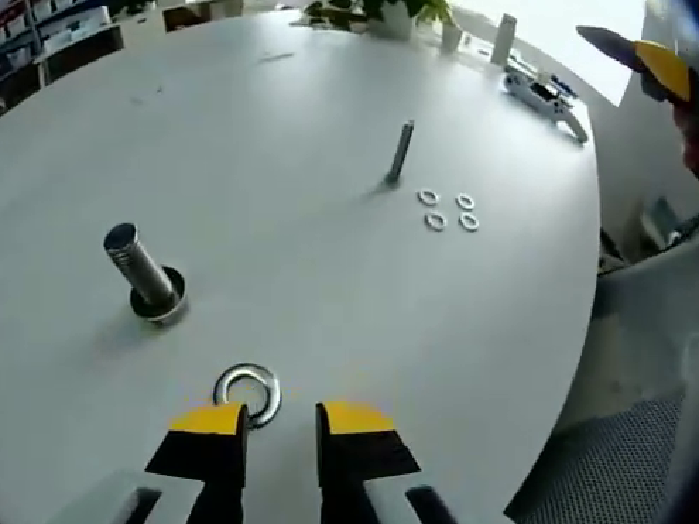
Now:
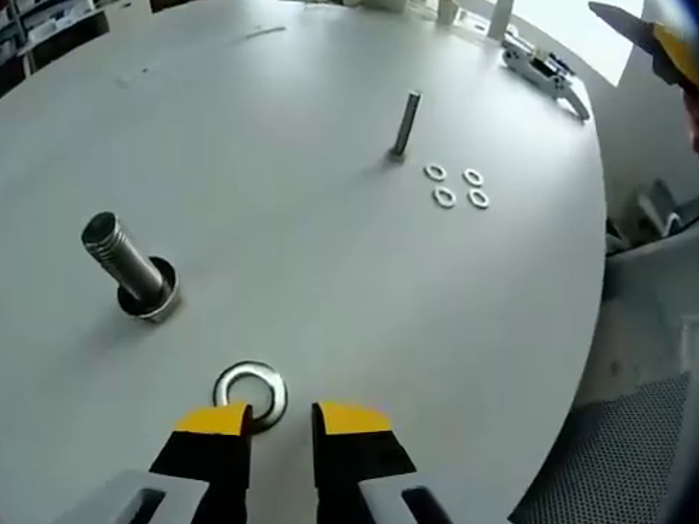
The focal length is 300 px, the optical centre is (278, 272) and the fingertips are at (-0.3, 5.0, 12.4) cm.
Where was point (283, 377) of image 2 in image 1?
[278, 379]
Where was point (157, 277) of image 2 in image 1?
[167, 284]
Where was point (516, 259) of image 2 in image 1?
[504, 279]
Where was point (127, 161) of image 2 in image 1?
[142, 176]
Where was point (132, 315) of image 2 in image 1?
[142, 317]
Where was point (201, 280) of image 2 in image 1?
[206, 289]
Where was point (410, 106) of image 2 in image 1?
[404, 135]
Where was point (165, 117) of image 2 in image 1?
[178, 137]
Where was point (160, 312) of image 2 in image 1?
[168, 316]
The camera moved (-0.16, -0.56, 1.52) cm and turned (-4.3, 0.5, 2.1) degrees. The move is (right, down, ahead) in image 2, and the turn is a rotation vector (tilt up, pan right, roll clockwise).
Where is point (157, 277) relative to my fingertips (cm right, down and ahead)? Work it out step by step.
Same point in image 1: (167, 284)
Lens distortion: small
Without the rotation = (167, 284) rotated by (4.3, -0.5, -2.1) degrees = (164, 266)
Shift in y = 266 − 277 = -11 px
Pixels from centre = 266 − 272 = -6 px
Depth = (focal length × move down − pixels from centre × move ahead) / shift = (300 × (-0.56) − (-6) × 1.52) / (-11) = (-168 − (-9.12)) / (-11) = -158.88 / (-11) = 14.4 cm
Right of the camera ≈ -6.2 cm
Down from the camera ≈ 0.3 cm
Offset = (right, down, depth) − fingertips = (-6.2, 0.3, 14.4) − (-0.3, 5.0, 12.4) = (-5.9, -4.7, 2.0) cm
Between the fingers? no
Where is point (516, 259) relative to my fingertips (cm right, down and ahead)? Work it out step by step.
Same point in image 1: (504, 279)
Lens distortion: too large to triangulate
Depth by eye ≈ 16.7 cm
Right of the camera ≈ 17.3 cm
Down from the camera ≈ -1.0 cm
Offset = (right, down, depth) − fingertips = (17.3, -1.0, 16.7) − (-0.3, 5.0, 12.4) = (17.6, -6.0, 4.3) cm
Between the fingers? no
